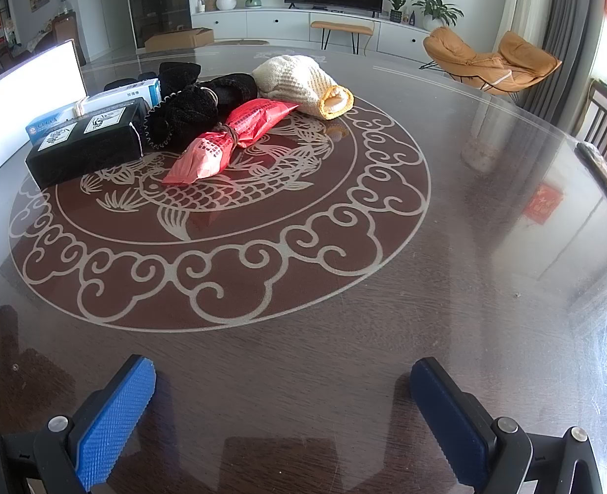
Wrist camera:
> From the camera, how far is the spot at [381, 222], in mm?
175
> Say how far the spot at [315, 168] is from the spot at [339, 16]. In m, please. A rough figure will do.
2.73
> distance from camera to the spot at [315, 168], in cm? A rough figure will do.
21
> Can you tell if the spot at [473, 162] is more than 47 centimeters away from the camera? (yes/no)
No.
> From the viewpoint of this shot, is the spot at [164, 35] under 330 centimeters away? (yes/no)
Yes.
